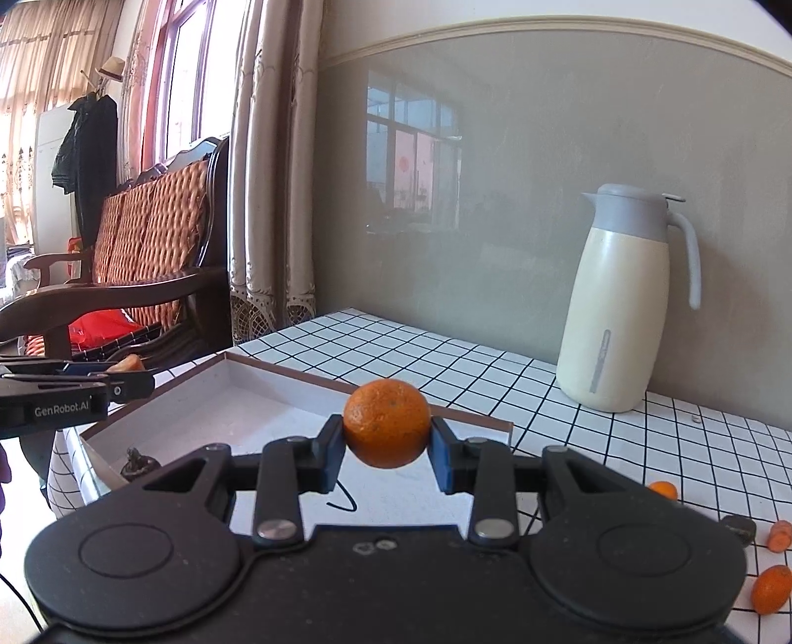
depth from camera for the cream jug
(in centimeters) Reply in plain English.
The camera is 35.5 centimeters from the cream jug.
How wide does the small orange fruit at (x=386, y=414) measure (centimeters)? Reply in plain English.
Looks like 3.1 centimeters.
